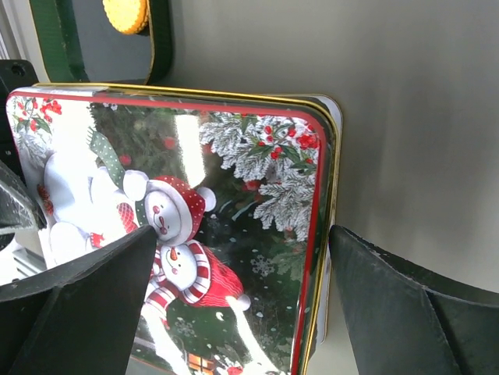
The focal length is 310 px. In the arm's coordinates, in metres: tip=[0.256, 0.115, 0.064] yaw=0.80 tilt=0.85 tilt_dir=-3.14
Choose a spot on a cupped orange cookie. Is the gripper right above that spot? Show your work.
Cupped orange cookie: pixel (127, 15)
Where the gripper would land: (241, 231)
Gap right in the image ≈ -0.131 m
Gap up in the image ≈ 0.116 m
Image right, in the arm's axes = (cos(yaw), sin(yaw)) = (cos(0.80), sin(0.80)) = (0.697, 0.717)
Image up, in the arm's axes = (-sin(yaw), cos(yaw)) = (-0.717, 0.697)
Move = gap right · image right + gap up · image up = -0.131 · (0.697, 0.717) + 0.116 · (-0.717, 0.697) = (-0.174, -0.013) m
New position = tip + move = (0.256, 0.115) + (-0.174, -0.013) = (0.082, 0.102) m
Distance to move = √((-0.174)² + (-0.013)²) = 0.174 m
Lined up (within 0.02 m)? 0.174 ≥ 0.02, so no
